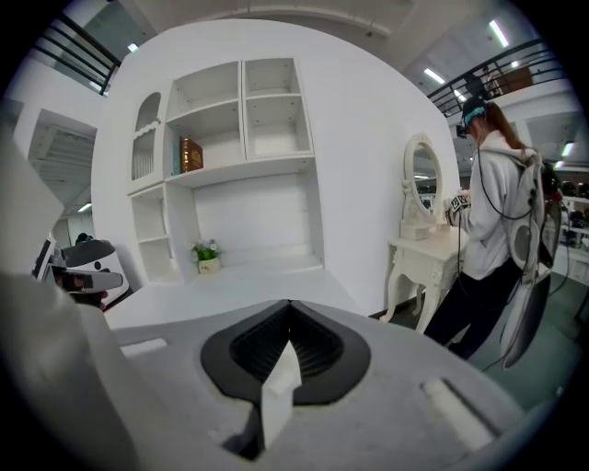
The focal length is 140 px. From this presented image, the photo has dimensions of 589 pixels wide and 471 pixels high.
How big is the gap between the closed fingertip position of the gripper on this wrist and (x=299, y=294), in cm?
39.5

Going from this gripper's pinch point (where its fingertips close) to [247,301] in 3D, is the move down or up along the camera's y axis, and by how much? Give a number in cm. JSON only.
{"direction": "down", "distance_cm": 18.6}

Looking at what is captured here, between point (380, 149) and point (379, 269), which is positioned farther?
point (379, 269)

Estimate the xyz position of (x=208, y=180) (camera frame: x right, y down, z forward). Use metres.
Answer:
(-0.445, -0.282, 0.648)

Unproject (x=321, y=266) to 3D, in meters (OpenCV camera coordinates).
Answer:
(0.140, 0.157, 0.648)

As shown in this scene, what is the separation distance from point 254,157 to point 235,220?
0.396 metres

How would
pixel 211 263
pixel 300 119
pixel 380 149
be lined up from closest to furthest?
pixel 300 119
pixel 211 263
pixel 380 149

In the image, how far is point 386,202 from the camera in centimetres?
86.4

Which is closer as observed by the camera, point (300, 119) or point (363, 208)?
point (300, 119)

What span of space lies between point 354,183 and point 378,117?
0.598 meters

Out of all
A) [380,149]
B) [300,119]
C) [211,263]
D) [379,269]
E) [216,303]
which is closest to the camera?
[216,303]

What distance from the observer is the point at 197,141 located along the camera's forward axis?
667mm

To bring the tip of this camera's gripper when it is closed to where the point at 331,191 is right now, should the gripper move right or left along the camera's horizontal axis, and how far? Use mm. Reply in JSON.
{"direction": "right", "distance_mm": 246}

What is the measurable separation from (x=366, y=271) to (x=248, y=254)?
835 millimetres

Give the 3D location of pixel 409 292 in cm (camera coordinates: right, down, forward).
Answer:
(111.6, 55.9, 104.0)

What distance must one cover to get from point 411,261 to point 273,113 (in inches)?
47.41

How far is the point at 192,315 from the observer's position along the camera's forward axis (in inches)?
14.35

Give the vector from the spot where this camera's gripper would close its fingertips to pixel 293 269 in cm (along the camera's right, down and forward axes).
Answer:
(1.1, 11.9, 53.8)

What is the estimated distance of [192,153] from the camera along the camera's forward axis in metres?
0.586

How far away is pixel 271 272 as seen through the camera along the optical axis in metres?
0.642

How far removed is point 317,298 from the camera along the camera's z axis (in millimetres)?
432

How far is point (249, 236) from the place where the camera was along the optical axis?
0.806m

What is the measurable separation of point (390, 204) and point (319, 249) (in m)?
0.670

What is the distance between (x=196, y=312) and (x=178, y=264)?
0.973 feet

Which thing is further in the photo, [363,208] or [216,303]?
[363,208]

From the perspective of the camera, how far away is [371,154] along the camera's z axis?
791 millimetres

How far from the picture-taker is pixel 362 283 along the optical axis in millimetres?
943
